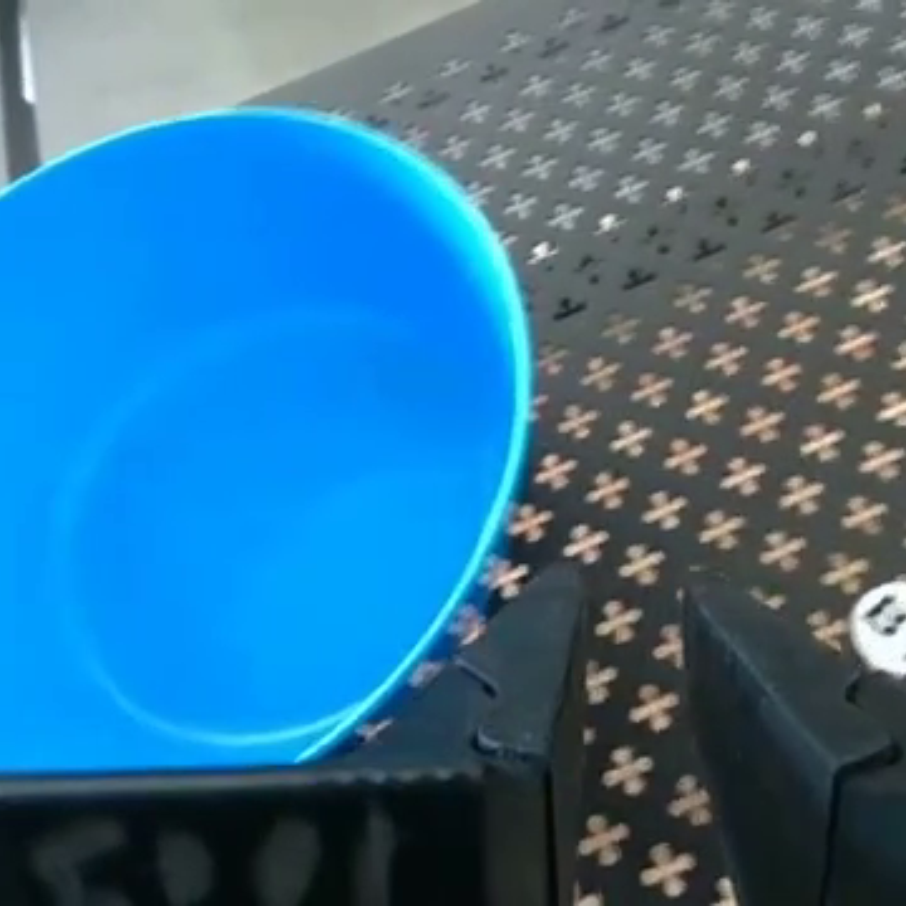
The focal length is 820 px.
left or right from the gripper to the blue mini bowl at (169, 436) - Left
depth of the blue mini bowl - 7 inches
